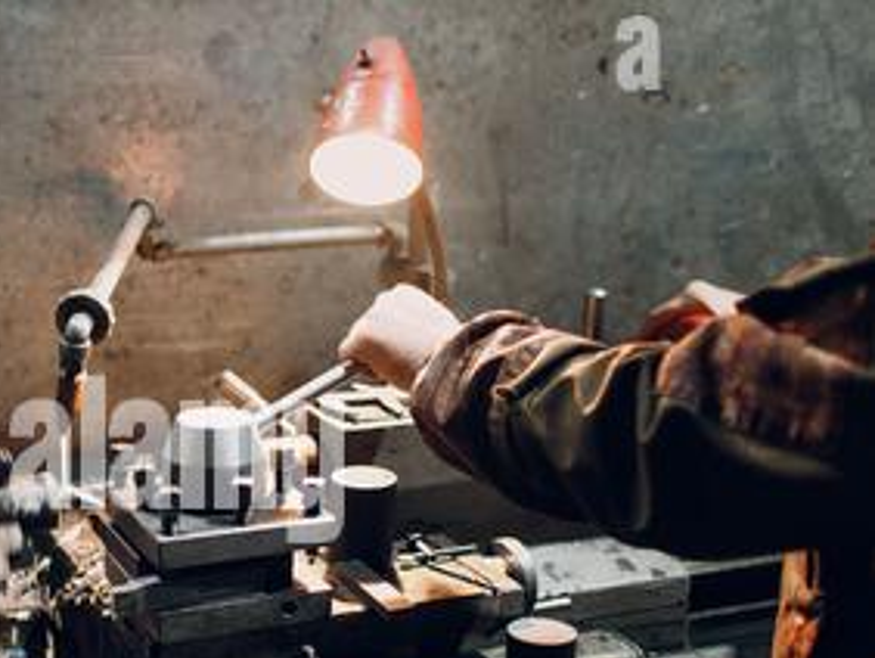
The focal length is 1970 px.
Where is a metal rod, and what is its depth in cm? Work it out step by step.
Location: (277, 240)
Edges: (150, 252), (395, 234)
Size in pixels = sqrt((395 - 150)**2 + (252 - 234)**2) = 246 px
Physical size ~ 27.3 cm
Distance = focal length * physical size / size in pixels = 1970 * 27.3 / 246 = 218.6 cm
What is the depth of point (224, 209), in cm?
235.7
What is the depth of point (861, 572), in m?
1.538
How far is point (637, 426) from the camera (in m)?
1.452
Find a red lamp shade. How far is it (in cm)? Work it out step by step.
Location: (373, 131)
Edges: (361, 206), (386, 38)
Size in pixels = sqrt((386 - 361)**2 + (206 - 38)**2) = 170 px
Physical size ~ 16.9 cm
Distance = focal length * physical size / size in pixels = 1970 * 16.9 / 170 = 195.8 cm
